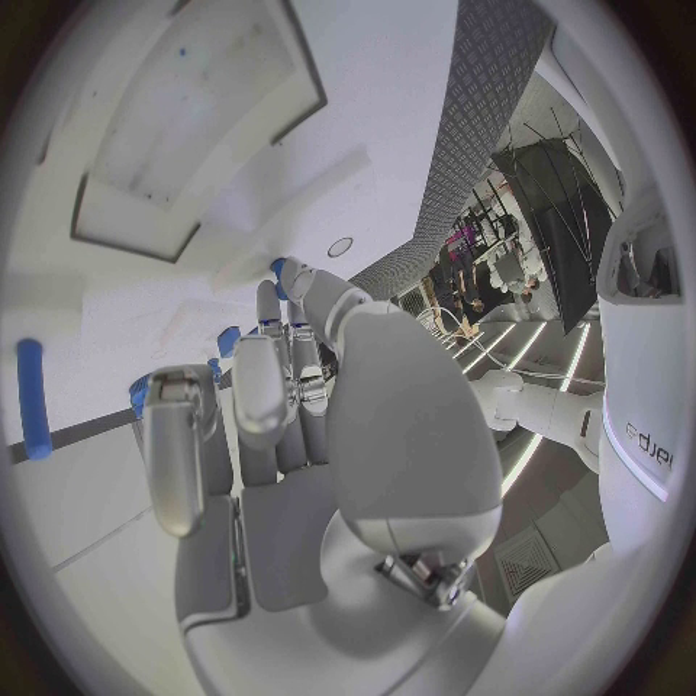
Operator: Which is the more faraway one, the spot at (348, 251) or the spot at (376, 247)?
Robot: the spot at (376, 247)
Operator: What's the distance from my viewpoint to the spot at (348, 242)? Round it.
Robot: 15 centimetres
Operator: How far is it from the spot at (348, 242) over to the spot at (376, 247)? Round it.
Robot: 5 centimetres
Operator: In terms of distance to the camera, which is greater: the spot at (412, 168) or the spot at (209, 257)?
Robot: the spot at (412, 168)
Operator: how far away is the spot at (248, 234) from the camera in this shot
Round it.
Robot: 9 centimetres
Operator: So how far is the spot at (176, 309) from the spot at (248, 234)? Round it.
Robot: 7 centimetres
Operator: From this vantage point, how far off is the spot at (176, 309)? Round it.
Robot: 10 centimetres
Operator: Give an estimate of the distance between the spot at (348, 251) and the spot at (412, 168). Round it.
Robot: 8 centimetres
